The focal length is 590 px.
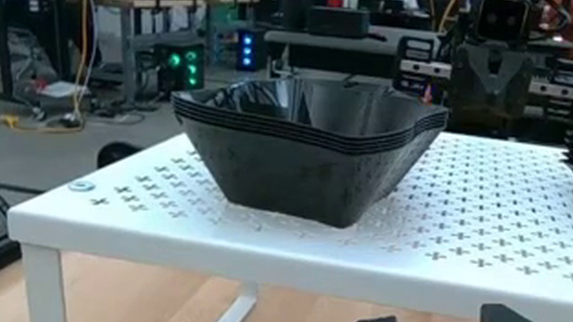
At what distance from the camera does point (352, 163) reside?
0.821 ft

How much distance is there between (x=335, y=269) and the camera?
23.2cm

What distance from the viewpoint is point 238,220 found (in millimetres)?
269

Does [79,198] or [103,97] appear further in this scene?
[103,97]

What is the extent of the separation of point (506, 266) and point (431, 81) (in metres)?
0.377

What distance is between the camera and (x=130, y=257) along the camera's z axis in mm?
258

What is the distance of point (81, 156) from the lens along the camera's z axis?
3612 millimetres

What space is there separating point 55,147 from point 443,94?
3.537m

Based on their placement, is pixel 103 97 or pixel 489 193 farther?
pixel 103 97

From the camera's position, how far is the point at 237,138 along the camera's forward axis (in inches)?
10.54

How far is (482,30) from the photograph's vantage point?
1.833 feet

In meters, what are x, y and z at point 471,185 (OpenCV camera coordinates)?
(0.100, 0.013, 0.311)

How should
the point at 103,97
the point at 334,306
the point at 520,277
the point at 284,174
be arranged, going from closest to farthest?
the point at 520,277
the point at 284,174
the point at 334,306
the point at 103,97

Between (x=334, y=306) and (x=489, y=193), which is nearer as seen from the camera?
(x=489, y=193)

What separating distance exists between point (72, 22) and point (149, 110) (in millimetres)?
832

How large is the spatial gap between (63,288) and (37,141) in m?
3.823

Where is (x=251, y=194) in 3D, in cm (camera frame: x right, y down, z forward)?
(-1.5, 1.6, 28.1)

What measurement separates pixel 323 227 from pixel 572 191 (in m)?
0.150

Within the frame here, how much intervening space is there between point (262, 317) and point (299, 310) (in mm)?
30

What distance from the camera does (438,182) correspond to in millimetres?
315

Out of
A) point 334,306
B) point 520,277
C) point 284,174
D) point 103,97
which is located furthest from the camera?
point 103,97

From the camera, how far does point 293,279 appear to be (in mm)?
238

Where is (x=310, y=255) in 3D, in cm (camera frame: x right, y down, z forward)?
(1.0, 3.8, 23.7)
